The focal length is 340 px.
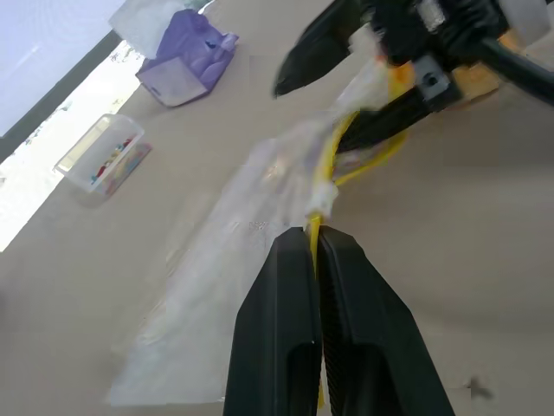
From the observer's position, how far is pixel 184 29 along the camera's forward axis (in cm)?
39.9

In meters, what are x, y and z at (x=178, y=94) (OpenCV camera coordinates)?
(-0.125, -0.145, 0.430)

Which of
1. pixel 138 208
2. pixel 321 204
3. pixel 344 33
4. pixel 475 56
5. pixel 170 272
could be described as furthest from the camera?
pixel 138 208

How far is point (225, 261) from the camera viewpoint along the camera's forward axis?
0.229 metres

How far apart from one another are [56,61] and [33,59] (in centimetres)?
3.6

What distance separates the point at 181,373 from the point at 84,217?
284 millimetres

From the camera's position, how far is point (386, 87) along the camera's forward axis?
22.1 cm

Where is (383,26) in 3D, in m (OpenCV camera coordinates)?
(0.049, -0.084, 0.156)

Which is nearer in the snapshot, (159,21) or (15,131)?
(159,21)

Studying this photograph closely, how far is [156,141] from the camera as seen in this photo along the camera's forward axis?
1.382 feet

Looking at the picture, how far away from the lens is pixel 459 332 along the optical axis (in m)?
0.135

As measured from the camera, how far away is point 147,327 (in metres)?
0.230

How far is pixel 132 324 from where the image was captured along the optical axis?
239 mm

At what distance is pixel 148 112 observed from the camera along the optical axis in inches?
19.44

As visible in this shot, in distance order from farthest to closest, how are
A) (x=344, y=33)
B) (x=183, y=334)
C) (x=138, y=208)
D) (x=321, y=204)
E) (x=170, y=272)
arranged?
(x=138, y=208) → (x=170, y=272) → (x=183, y=334) → (x=344, y=33) → (x=321, y=204)

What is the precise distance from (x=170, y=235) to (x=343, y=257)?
23.2cm

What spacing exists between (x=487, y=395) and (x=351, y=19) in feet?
0.569

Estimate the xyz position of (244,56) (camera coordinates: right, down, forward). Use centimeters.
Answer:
(-4.2, -19.3, 43.0)

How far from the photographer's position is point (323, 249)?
0.082m

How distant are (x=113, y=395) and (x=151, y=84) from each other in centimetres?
35.6

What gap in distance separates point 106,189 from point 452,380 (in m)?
0.386

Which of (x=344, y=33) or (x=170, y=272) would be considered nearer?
(x=344, y=33)

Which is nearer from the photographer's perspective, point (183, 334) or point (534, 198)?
point (534, 198)
